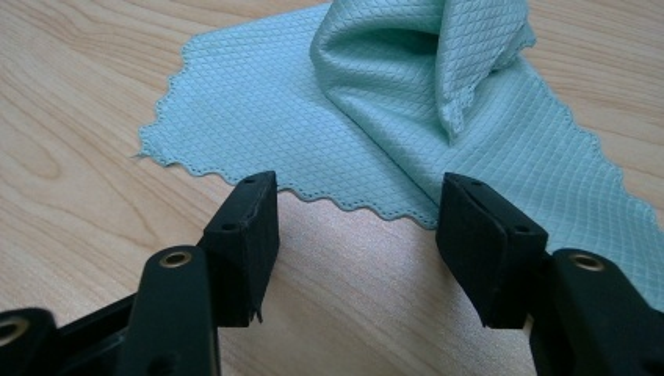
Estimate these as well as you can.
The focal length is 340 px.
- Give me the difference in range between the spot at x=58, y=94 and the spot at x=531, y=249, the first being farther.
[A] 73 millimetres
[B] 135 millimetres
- A
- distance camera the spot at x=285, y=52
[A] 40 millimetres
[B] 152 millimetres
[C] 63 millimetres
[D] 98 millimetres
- B
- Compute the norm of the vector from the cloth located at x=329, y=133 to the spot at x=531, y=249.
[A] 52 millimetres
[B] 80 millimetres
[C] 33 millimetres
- B
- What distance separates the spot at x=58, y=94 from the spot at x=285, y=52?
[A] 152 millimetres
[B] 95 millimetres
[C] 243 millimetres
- B
